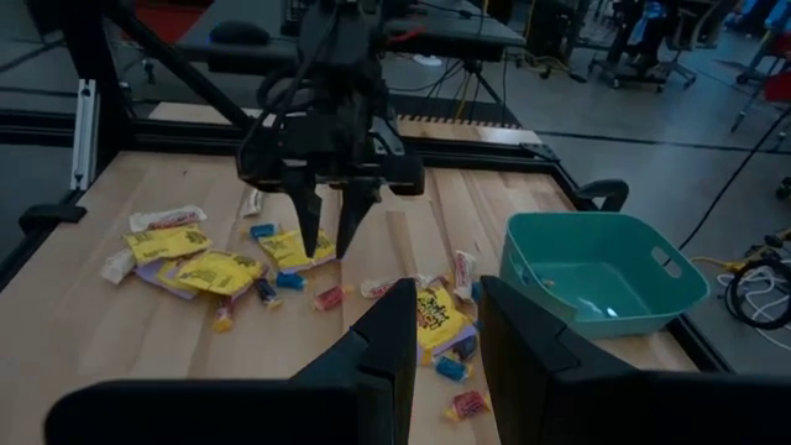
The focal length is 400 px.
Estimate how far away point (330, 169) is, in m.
0.40
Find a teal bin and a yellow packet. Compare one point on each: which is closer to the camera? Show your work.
Teal bin: at (586, 258), depth ≈ 54.5 cm
Yellow packet: at (166, 242), depth ≈ 44.8 cm
Compare the depths: 44.8 < 54.5
Closer to the camera: yellow packet
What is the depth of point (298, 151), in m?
0.38
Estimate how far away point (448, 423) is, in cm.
35.2
